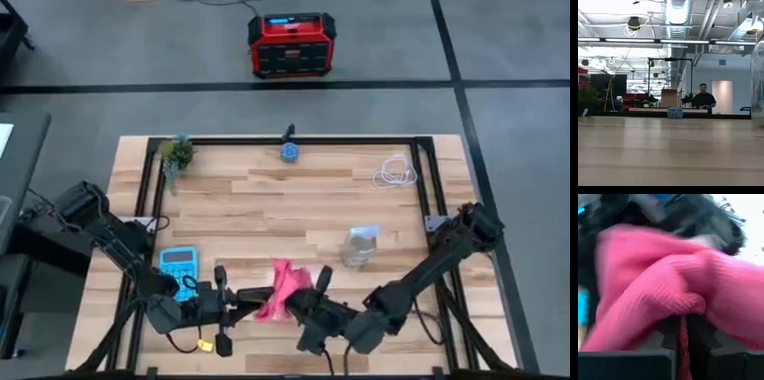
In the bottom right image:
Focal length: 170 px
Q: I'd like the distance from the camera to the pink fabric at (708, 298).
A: 9.0 centimeters
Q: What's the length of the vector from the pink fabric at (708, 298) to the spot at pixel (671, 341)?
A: 3.7 centimeters
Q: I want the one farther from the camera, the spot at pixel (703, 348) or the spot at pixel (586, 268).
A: The spot at pixel (586, 268)
